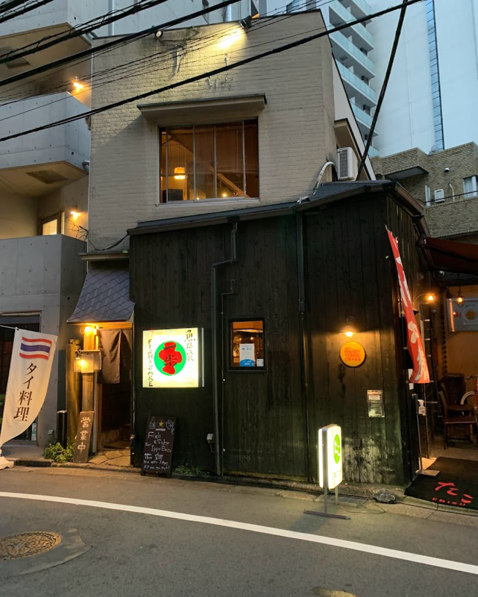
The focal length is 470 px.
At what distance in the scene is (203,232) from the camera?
942cm

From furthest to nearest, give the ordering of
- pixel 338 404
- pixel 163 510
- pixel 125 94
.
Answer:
pixel 125 94 → pixel 338 404 → pixel 163 510

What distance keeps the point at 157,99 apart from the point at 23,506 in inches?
362

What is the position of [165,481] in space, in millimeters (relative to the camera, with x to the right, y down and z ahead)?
(-1346, 3350, 8500)

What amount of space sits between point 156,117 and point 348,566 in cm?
988

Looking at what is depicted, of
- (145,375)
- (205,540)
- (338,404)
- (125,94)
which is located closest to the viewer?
(205,540)

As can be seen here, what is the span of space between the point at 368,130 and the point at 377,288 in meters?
38.7

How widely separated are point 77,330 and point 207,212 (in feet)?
13.8

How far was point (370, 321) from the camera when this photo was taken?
7.87m

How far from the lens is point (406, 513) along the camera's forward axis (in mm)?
6598

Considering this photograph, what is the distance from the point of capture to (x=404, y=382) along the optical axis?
7.80 meters

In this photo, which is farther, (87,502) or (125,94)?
(125,94)

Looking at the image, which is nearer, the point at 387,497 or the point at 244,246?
the point at 387,497

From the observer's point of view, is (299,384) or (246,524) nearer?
(246,524)

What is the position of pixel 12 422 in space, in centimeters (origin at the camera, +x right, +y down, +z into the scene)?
(-437, 240, 899)

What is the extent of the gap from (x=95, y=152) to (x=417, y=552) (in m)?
10.6

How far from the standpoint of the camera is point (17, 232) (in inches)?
586

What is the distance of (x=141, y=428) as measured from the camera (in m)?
9.48

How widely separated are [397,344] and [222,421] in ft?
11.4

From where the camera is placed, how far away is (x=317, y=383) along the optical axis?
8.15m

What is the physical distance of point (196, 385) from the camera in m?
8.93

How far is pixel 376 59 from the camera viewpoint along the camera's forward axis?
156 ft

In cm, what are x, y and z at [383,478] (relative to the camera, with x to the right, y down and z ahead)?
(235, 292, 754)
